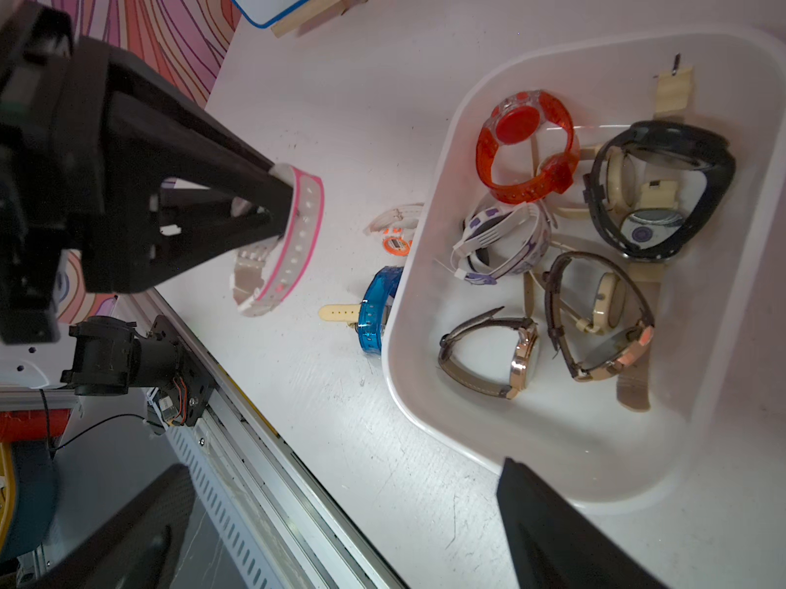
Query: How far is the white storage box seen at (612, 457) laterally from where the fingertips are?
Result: About 15.5 cm right.
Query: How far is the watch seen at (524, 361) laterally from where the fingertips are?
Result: About 11.6 cm right.
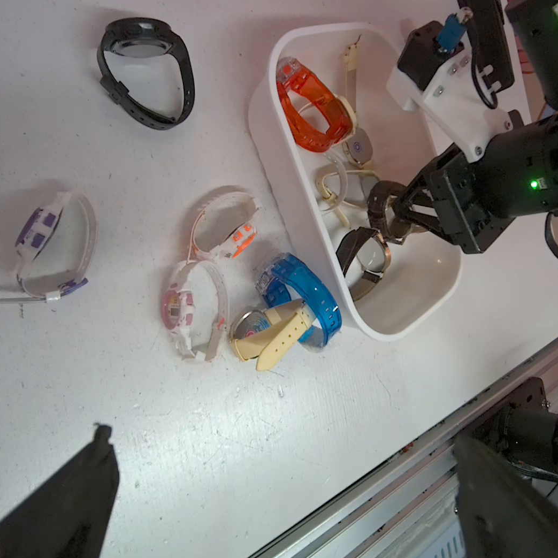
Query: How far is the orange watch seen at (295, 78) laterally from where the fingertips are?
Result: About 1.3 cm right.
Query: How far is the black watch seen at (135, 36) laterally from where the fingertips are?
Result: About 9.6 cm left.
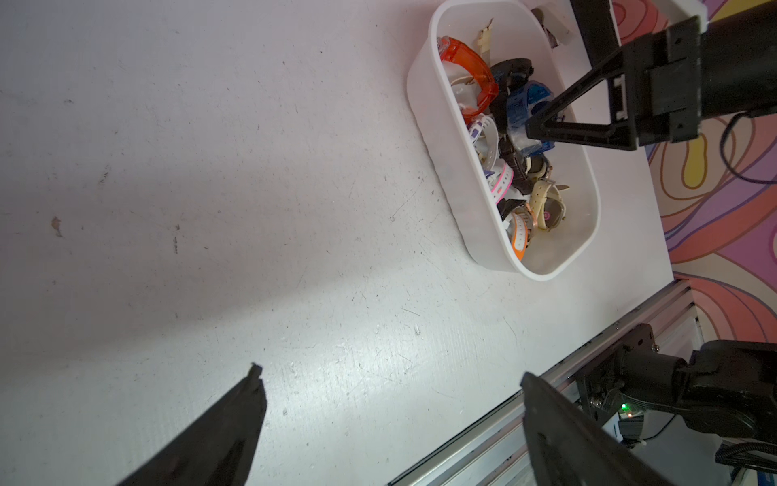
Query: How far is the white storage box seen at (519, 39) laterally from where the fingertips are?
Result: About 13.9 cm right.
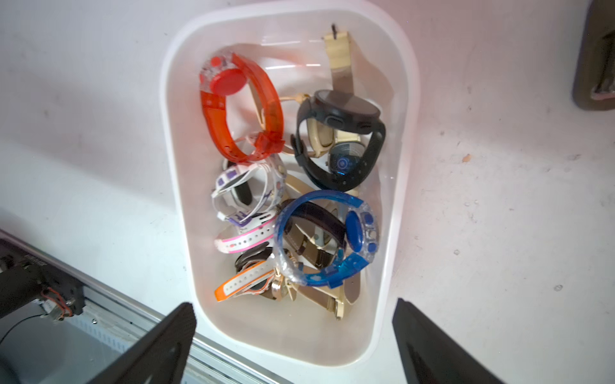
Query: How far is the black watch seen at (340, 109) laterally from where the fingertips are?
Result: About 2.4 cm right.
